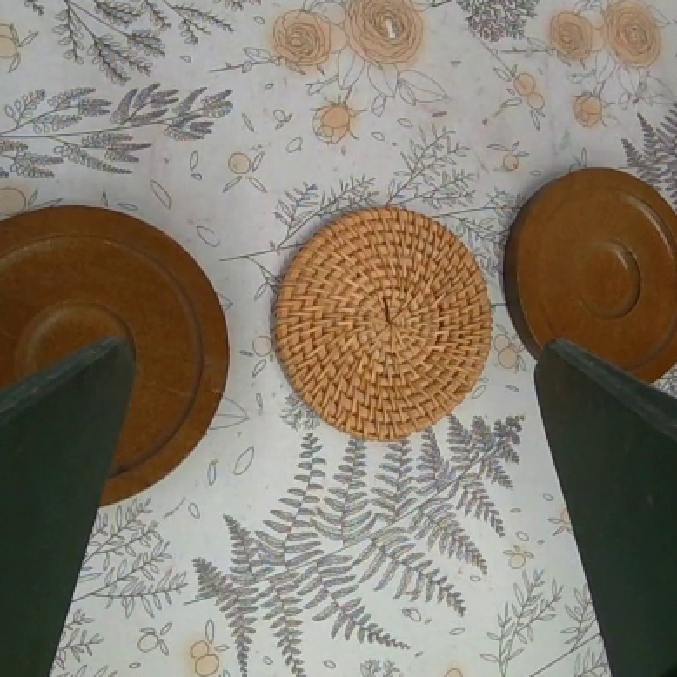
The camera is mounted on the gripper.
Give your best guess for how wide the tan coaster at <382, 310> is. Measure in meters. Around 0.098 metres
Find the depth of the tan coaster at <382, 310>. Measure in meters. Around 0.289 metres
